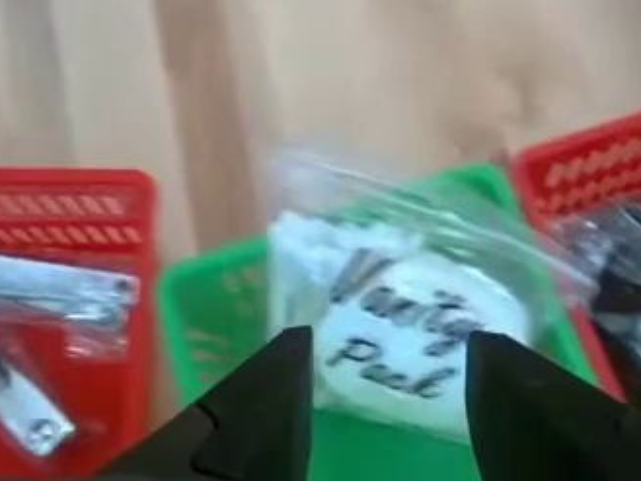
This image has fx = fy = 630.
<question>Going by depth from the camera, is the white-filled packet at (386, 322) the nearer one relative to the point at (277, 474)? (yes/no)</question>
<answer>no</answer>
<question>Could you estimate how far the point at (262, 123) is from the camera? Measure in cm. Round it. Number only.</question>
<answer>27</answer>
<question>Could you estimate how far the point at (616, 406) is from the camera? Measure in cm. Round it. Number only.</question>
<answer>7</answer>
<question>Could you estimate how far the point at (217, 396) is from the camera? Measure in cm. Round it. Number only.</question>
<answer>8</answer>
